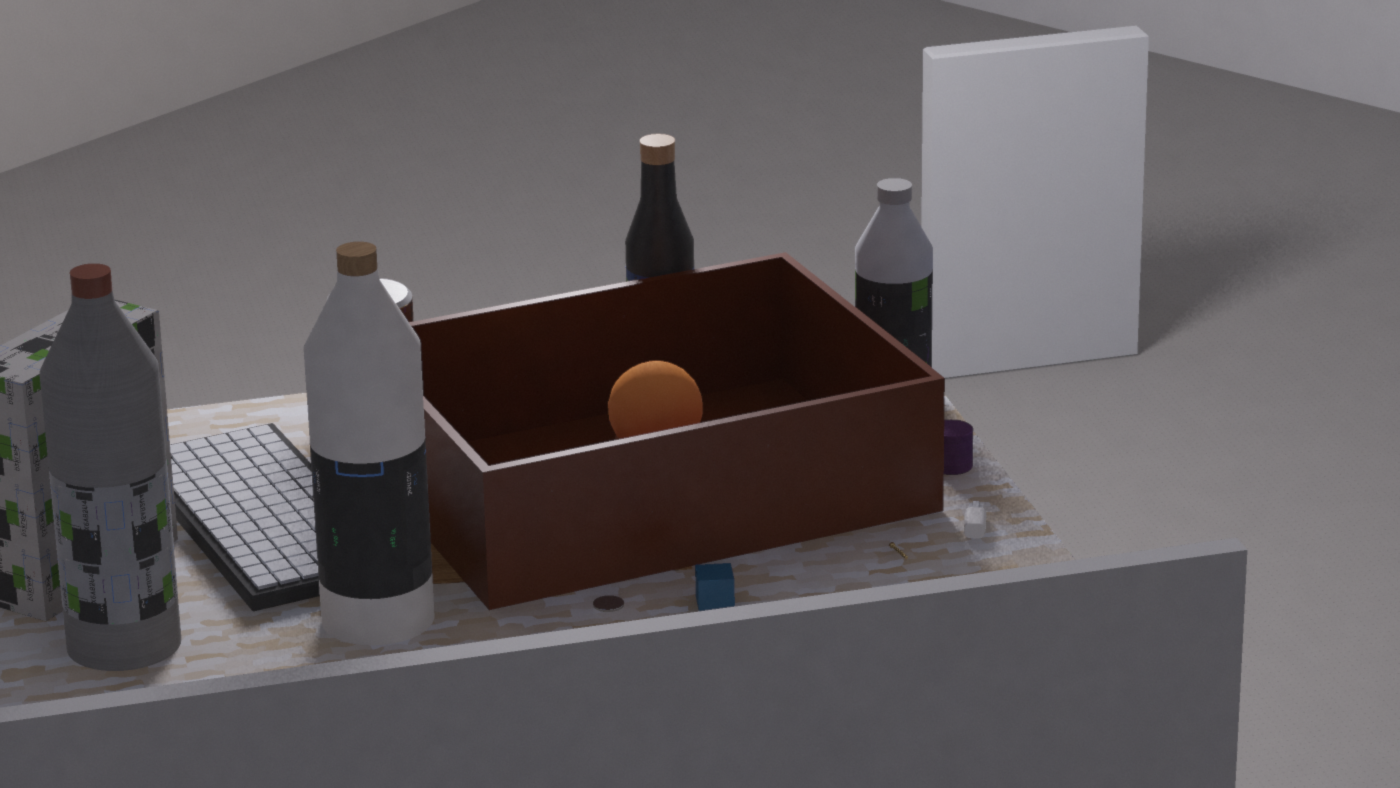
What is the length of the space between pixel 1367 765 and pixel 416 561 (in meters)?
1.912

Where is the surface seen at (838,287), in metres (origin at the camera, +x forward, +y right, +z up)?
(5.780, 0.217, 0.167)

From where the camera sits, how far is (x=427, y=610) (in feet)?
9.350

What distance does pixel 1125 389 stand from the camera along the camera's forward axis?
17.751ft

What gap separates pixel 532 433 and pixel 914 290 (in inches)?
13.85

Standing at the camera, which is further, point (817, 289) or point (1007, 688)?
point (817, 289)

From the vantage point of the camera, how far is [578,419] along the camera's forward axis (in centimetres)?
319.4

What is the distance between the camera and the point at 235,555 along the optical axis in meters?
2.936

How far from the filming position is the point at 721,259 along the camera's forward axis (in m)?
5.893

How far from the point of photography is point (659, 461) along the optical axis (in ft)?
9.492

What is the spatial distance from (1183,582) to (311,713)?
2.046 feet

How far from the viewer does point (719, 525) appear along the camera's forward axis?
9.645ft

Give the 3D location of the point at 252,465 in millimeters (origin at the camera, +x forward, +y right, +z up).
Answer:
(3088, -375, -60)

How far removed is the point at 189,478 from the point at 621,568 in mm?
402

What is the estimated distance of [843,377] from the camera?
3.143m

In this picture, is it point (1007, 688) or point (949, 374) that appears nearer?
point (1007, 688)

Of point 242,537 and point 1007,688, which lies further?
point 242,537

